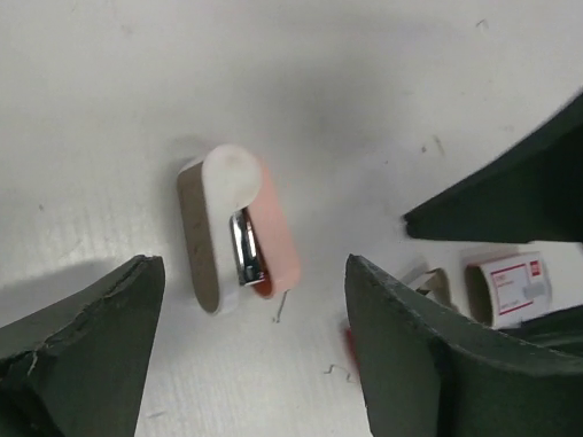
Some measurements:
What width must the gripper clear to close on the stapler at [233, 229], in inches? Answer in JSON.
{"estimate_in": 1.6}
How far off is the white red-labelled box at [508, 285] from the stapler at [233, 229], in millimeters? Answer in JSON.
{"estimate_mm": 202}
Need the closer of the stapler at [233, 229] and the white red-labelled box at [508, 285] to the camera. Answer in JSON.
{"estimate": "stapler"}
